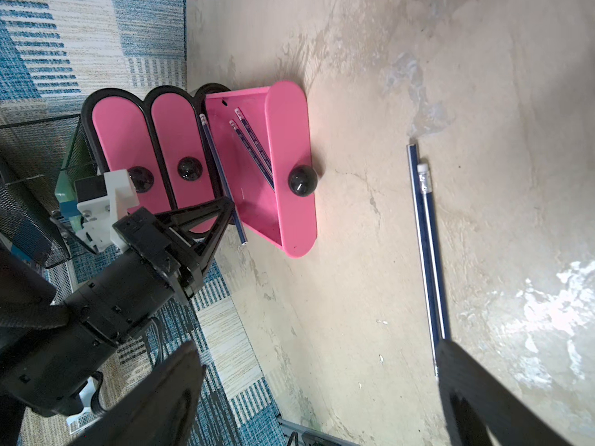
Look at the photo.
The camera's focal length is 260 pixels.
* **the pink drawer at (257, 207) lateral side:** left
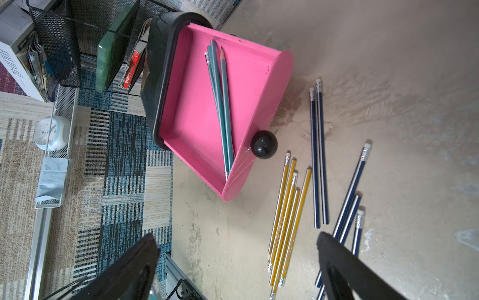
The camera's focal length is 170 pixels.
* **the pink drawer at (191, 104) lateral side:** left
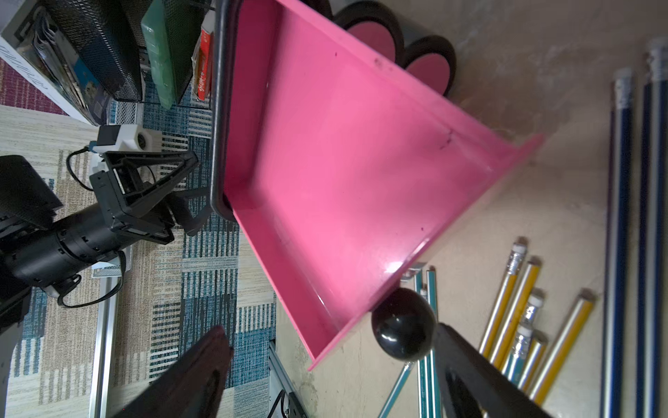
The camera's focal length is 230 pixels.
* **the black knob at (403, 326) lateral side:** right
